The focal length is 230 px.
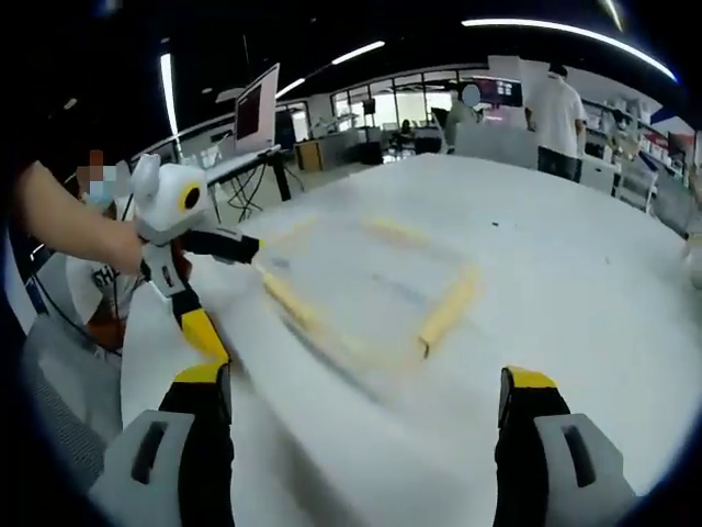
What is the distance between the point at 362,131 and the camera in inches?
181.47

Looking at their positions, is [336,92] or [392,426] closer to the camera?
[392,426]

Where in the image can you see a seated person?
(92, 292)

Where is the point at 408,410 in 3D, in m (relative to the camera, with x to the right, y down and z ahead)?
(0.036, 0.103, 0.142)

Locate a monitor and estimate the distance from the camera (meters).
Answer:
[256,109], 0.524 meters

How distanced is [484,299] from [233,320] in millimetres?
285

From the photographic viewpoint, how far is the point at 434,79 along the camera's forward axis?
4.08 meters

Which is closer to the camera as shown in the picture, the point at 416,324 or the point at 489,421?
the point at 489,421

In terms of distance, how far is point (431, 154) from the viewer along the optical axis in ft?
3.33

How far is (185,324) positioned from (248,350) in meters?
0.08

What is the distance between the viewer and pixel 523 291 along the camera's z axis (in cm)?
21.2

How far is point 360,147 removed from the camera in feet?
15.18

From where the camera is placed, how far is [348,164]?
4793 mm

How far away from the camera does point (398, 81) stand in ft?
14.47

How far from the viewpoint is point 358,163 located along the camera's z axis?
4750 mm

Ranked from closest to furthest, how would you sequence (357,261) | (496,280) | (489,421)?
(489,421)
(496,280)
(357,261)

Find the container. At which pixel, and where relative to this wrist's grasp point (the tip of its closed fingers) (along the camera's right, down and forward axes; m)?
(368, 286), offset (-0.001, -0.034, 0.138)

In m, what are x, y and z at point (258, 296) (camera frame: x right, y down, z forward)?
(-0.129, 0.038, 0.277)

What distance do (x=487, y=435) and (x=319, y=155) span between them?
200.39 inches

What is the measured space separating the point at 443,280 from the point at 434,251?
0.06 meters
